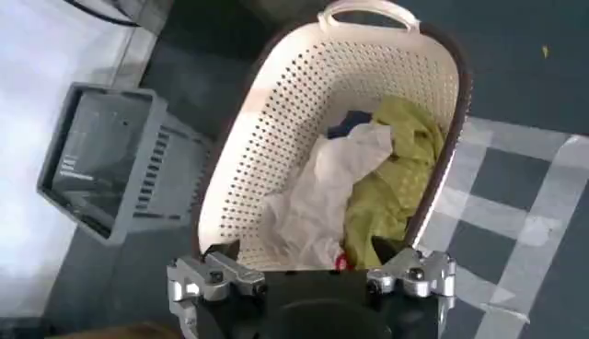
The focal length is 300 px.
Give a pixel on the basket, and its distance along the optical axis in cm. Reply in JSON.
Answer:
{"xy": [277, 120], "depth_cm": 49.7}

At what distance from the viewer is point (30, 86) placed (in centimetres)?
84.4

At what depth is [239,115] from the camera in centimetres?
44.3

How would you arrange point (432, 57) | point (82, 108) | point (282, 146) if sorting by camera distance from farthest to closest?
point (82, 108), point (282, 146), point (432, 57)

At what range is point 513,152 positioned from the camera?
417mm

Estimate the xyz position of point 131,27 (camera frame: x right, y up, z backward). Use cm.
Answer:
(-49.9, 44.1, -93.3)

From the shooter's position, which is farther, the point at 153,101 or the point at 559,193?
the point at 153,101

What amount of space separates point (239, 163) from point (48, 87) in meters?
0.78

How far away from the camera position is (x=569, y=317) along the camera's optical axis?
35.9 centimetres

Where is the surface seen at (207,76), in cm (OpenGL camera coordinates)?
(-24.3, 26.6, -86.9)

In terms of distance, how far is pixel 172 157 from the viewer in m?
0.62

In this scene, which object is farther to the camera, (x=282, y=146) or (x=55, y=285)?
(x=55, y=285)

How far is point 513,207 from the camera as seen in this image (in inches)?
15.99

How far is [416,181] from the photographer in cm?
39.6

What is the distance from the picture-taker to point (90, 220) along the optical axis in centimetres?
65.9

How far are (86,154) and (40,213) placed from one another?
35.2cm

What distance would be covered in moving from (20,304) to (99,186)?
0.59 meters

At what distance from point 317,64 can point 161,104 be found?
0.967ft
